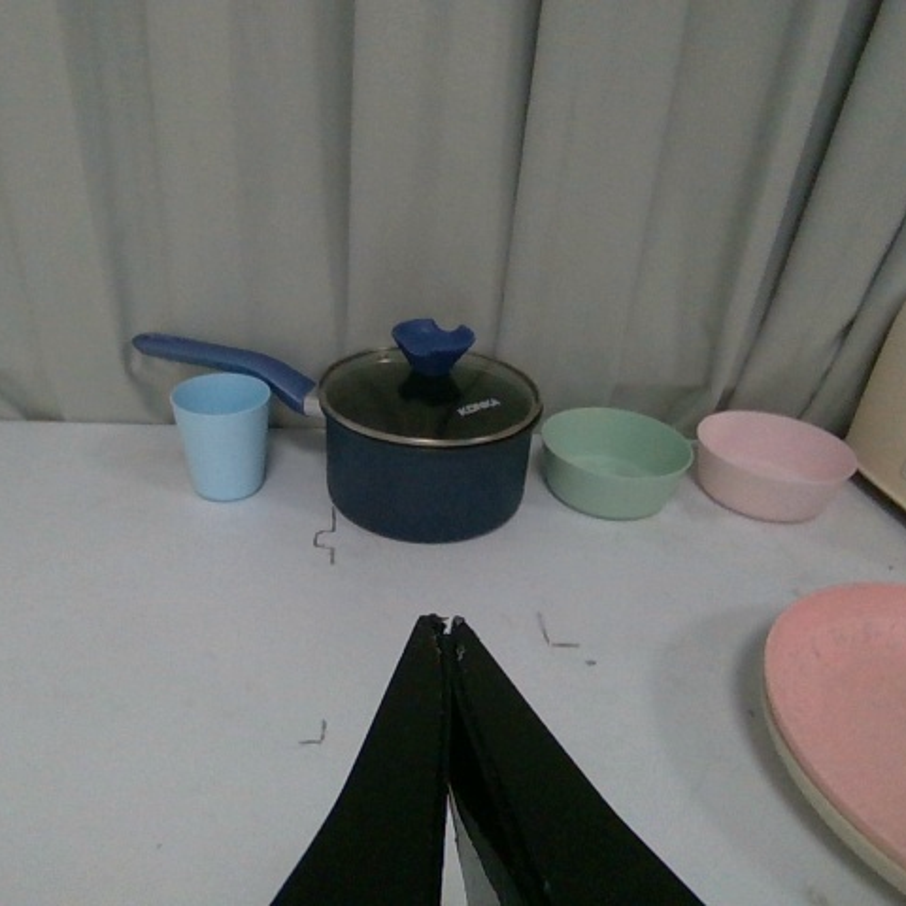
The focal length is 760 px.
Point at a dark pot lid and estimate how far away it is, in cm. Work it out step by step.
Pixel: (506, 397)
Edge pixels: (319, 390), (541, 406)
Span in the image = sqrt((541 - 319)^2 + (406 - 390)^2) = 223 px
True span: about 16.6 cm
Distance from the camera = focal length * true span / span in the image = 760 * 16.6 / 223 = 56.6 cm
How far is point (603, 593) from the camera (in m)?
0.524
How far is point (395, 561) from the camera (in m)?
0.550
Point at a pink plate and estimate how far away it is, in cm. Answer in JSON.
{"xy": [863, 659], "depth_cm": 45.0}
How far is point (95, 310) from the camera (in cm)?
63.0
